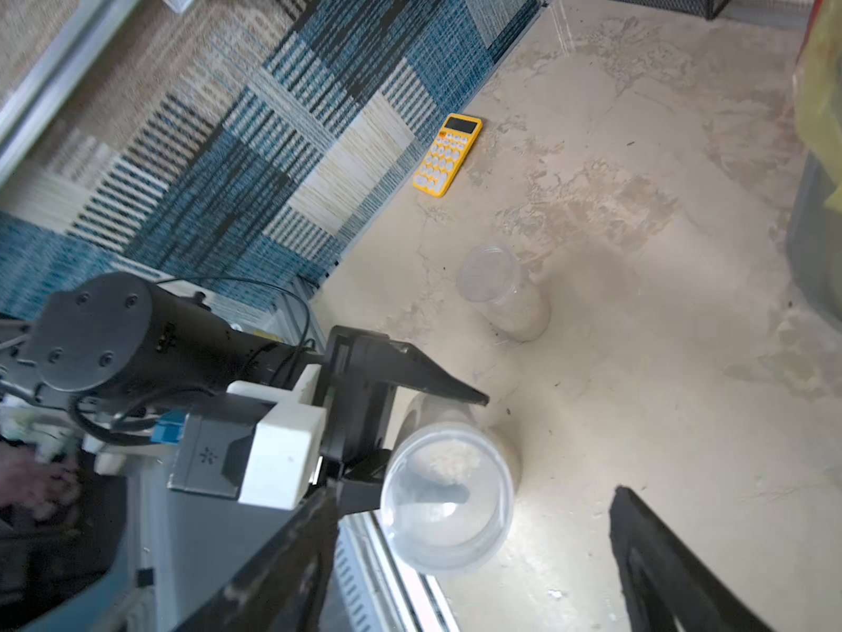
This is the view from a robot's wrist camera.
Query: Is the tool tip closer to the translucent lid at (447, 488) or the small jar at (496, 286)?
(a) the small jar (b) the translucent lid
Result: (b) the translucent lid
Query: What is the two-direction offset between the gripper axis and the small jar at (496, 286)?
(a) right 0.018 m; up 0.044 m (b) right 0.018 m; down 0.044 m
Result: (b) right 0.018 m; down 0.044 m
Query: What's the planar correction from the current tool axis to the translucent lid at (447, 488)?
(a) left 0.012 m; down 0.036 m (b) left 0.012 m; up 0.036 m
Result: (a) left 0.012 m; down 0.036 m
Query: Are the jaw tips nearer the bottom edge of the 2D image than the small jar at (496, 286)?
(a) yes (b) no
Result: (a) yes
